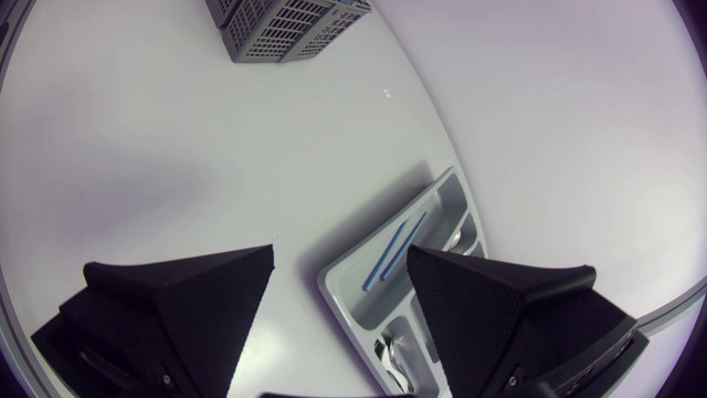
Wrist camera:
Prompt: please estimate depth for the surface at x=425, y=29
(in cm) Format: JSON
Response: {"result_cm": 61.9}

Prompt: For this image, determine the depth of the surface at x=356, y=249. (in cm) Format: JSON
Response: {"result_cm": 23.7}

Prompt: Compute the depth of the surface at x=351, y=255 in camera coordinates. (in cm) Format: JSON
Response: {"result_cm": 23.1}

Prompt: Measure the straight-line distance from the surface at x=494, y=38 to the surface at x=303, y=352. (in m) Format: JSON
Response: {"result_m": 0.786}

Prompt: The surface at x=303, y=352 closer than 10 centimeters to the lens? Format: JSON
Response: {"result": false}

